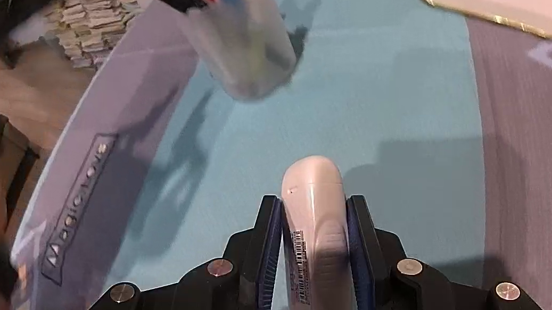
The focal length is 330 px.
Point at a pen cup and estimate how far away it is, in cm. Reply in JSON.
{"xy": [242, 41], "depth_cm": 21.7}
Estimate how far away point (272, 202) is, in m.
0.112
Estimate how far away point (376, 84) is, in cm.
24.2
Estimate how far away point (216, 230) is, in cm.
20.4
